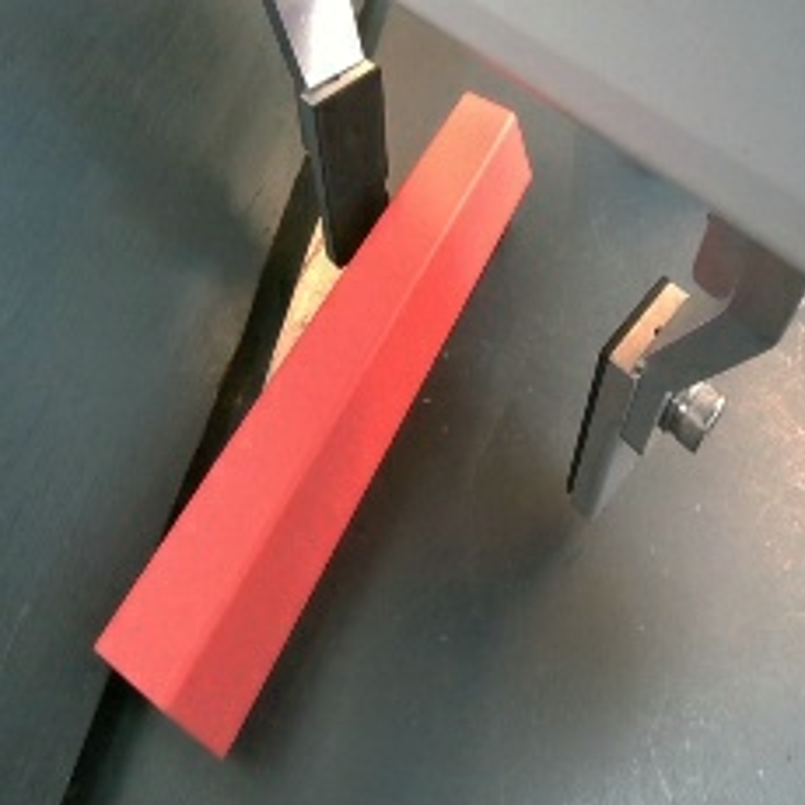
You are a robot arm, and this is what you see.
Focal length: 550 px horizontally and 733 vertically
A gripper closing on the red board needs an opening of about 1 inch.
